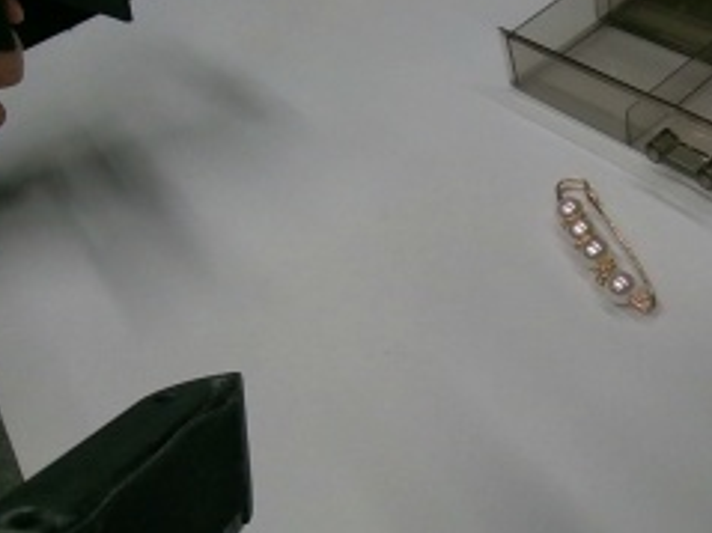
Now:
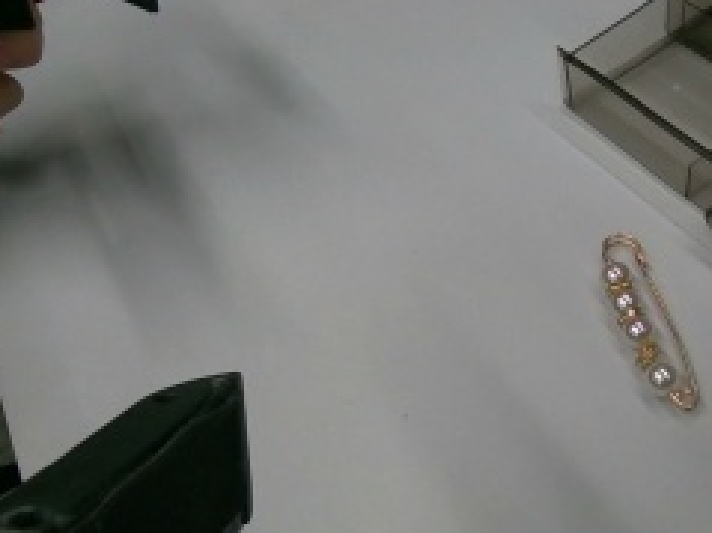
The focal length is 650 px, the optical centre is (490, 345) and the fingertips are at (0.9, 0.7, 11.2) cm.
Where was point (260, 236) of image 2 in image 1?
[239, 224]
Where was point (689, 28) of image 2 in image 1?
[616, 11]
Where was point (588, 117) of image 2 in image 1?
[534, 93]
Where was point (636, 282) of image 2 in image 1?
[589, 214]
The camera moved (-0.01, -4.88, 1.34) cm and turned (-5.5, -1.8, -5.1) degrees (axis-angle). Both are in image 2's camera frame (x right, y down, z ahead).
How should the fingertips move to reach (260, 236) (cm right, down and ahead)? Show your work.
In image 1: (239, 224)
Lens distortion: small
Corrected for the turn = (239, 224) rotated by (5.5, 1.8, 5.1) degrees = (271, 138)
Disparity in y = 138 - 236 = -98 px
Pixels from centre = 138 - 345 = -207 px
Depth = (focal length × move down - pixels from centre × move ahead) / disparity = (650 × (-4.88) - (-207) × 1.34) / (-98) = (-3172 - (-277.38)) / (-98) = -2894.62 / (-98) = 29.5 cm
Right of the camera = (x - centre x) × depth / focal length = (260 - 490) × 29.5 / 650 = -10.4 cm
Down from the camera = (y - centre y) × depth / focal length = (236 - 345) × 29.5 / 650 = -4.9 cm
From the fingertips = (right, down, depth) - fingertips = (-10.4, -4.9, 29.5) - (0.9, 0.7, 11.2) = (-11.3, -5.6, 18.3) cm
Between the fingers? no
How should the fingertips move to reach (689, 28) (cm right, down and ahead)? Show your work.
In image 1: (616, 11)
Lens distortion: small
Corrected for the turn = (616, 11) rotated by (5.5, 1.8, 5.1) degrees = (679, -60)
Disparity in y = -60 - 28 = -88 px
Pixels from centre = -60 - 345 = -405 px
Depth = (focal length × move down - pixels from centre × move ahead) / disparity = (650 × (-4.88) - (-405) × 1.34) / (-88) = (-3172 - (-542.7)) / (-88) = -2629.3 / (-88) = 29.9 cm
Right of the camera = (x - centre x) × depth / focal length = (689 - 490) × 29.9 / 650 = 9.2 cm
Down from the camera = (y - centre y) × depth / focal length = (28 - 345) × 29.9 / 650 = -14.6 cm
From the fingertips = (right, down, depth) - fingertips = (9.2, -14.6, 29.9) - (0.9, 0.7, 11.2) = (8.3, -15.3, 18.7) cm
Between the fingers? no
